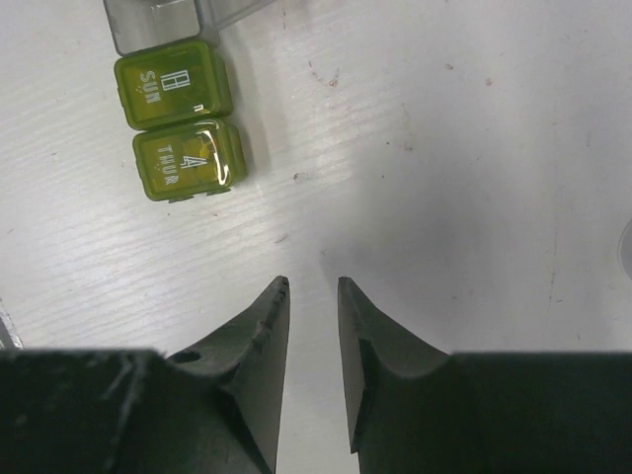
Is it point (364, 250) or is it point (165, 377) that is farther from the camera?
point (364, 250)

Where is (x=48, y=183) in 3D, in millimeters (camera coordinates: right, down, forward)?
(-137, -29, 195)

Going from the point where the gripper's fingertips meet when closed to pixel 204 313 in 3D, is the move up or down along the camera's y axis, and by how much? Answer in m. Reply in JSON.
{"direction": "down", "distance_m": 0.020}

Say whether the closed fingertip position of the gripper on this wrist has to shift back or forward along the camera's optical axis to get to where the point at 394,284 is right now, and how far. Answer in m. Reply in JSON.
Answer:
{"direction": "forward", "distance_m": 0.027}

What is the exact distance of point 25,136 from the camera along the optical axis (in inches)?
7.54

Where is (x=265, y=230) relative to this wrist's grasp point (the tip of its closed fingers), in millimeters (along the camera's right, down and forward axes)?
(-23, -22, 31)

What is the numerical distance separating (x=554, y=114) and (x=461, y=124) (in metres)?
0.04

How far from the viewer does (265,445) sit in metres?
0.08

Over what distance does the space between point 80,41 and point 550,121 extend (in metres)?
0.21

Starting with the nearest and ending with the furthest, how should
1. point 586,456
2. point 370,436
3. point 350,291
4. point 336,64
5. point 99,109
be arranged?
point 586,456
point 370,436
point 350,291
point 336,64
point 99,109

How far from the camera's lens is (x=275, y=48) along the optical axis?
16.4 centimetres

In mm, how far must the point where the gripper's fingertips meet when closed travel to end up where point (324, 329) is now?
45

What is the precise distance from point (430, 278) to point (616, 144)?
0.09m

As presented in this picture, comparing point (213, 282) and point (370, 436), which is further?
point (213, 282)

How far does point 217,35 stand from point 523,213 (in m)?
0.15

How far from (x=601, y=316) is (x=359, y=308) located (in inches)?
4.93

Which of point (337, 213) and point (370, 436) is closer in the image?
point (370, 436)

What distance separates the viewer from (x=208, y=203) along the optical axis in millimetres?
183

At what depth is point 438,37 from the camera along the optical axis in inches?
6.02

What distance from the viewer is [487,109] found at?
15.5 centimetres

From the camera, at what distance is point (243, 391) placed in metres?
0.06

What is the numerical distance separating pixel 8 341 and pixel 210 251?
14.4cm

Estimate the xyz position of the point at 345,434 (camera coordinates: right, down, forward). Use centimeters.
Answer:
(1.4, 10.0, 19.6)

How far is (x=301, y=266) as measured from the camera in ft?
0.59

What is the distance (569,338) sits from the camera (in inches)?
6.61

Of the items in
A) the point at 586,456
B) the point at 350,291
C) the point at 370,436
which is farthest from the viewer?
the point at 350,291

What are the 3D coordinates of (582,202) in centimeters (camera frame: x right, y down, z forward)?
(10.9, -1.5, 15.6)
